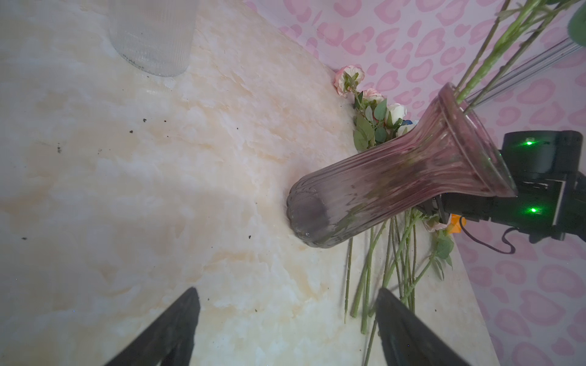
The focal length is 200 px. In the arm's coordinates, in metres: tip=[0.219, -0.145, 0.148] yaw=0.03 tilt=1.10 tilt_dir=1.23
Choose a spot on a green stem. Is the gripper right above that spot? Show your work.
Green stem: pixel (346, 267)
Spot straight below the gripper: (197, 305)
Error right in the image ≈ 0.216 m
Error up in the image ≈ 0.047 m
Image right, in the arm's axes = (cos(yaw), sin(yaw)) = (cos(0.03), sin(0.03)) = (1.000, 0.030)
Image up, in the arm's axes = (-sin(yaw), cos(yaw)) = (-0.030, 1.000)
Move = error right × image right + error up × image up = 0.216 × (1.000, 0.030) + 0.047 × (-0.030, 1.000) = (0.215, 0.053) m
Goal = tip + move = (0.219, -0.145) + (0.215, 0.053) = (0.434, -0.092) m
Distance to move = √(0.215² + 0.053²) = 0.221 m
Lined up (within 0.02 m)? 0.221 ≥ 0.02, so no
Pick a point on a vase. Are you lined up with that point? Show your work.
Vase: pixel (446, 158)
Spot straight below the gripper: (197, 305)
Error right in the image ≈ 0.108 m
Error up in the image ≈ 0.086 m
Image right, in the arm's axes = (cos(yaw), sin(yaw)) = (cos(0.03), sin(0.03)) = (1.000, 0.030)
Image up, in the arm's axes = (-sin(yaw), cos(yaw)) = (-0.030, 1.000)
Move = error right × image right + error up × image up = 0.108 × (1.000, 0.030) + 0.086 × (-0.030, 1.000) = (0.105, 0.089) m
Goal = tip + move = (0.219, -0.145) + (0.105, 0.089) = (0.324, -0.056) m
Distance to move = √(0.105² + 0.089²) = 0.138 m
Lined up (within 0.02 m)? 0.138 ≥ 0.02, so no
